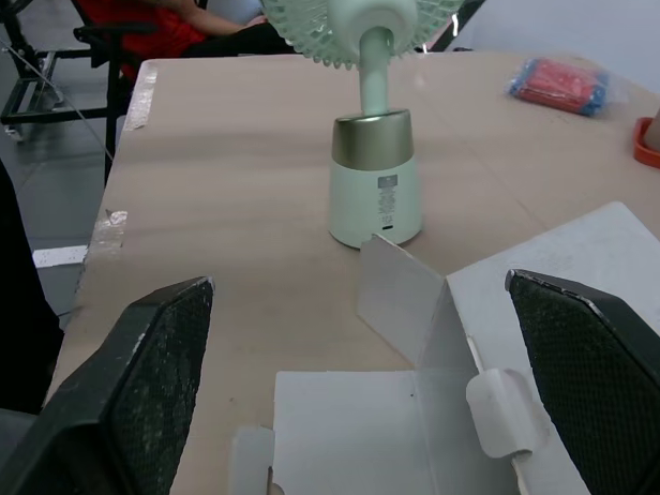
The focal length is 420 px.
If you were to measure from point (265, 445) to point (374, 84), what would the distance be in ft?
0.765

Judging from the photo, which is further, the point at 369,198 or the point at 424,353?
the point at 369,198

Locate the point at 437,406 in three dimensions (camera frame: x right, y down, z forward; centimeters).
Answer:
(6.2, 9.1, 23.7)

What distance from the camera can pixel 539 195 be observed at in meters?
0.415

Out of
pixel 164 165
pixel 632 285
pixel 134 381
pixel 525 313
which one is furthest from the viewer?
pixel 164 165

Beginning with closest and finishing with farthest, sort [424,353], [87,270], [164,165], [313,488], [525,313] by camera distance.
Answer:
[525,313], [313,488], [424,353], [87,270], [164,165]

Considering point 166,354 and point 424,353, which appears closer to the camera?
point 166,354

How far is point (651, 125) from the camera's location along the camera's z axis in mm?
492

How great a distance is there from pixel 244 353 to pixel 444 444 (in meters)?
0.127

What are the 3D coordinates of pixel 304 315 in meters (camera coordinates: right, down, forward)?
(-0.017, 0.046, 0.283)

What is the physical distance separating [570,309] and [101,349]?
82 millimetres

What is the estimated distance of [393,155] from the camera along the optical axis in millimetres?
297

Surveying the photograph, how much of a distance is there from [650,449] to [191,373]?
0.079 metres

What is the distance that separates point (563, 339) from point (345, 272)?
238 mm

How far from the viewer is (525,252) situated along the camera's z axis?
0.179m

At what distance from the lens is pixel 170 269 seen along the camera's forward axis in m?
0.308

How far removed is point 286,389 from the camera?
0.240 m

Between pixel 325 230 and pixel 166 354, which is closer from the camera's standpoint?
pixel 166 354

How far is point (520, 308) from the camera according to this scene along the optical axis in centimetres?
9.9

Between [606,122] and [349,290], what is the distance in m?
0.487

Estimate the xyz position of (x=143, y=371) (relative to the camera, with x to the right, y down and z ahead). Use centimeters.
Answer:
(-2.9, 1.9, 6.3)

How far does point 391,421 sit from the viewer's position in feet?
0.753

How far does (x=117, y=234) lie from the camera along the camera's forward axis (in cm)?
33.5
